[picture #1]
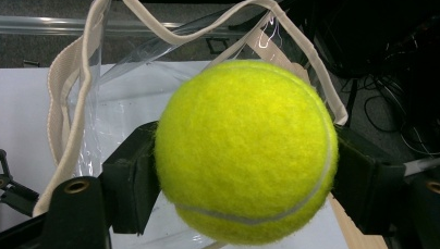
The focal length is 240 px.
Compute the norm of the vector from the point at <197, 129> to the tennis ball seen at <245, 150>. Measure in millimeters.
16 millimetres
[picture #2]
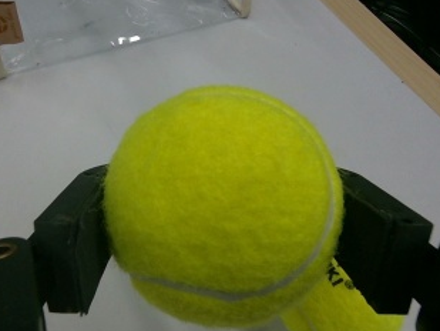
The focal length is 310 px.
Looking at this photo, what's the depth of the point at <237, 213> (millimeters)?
69 millimetres
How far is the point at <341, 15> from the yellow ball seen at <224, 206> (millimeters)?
432 millimetres
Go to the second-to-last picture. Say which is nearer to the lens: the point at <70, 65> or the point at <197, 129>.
The point at <197, 129>
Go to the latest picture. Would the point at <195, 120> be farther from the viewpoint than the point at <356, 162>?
No
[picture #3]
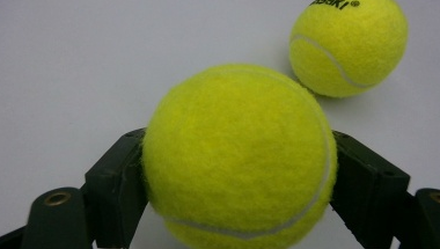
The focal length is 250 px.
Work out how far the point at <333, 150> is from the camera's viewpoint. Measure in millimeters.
78 millimetres
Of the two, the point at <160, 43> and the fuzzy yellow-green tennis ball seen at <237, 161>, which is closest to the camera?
The fuzzy yellow-green tennis ball seen at <237, 161>
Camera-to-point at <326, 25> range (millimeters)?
140 millimetres
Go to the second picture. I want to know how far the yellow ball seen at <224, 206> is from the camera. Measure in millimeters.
69 millimetres
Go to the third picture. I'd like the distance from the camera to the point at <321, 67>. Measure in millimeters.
149 millimetres
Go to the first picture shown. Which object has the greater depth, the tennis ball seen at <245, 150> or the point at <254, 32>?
The point at <254, 32>
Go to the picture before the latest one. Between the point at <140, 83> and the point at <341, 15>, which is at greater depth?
The point at <341, 15>
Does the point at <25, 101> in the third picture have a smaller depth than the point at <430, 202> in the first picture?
No
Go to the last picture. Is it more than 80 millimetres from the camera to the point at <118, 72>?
Yes
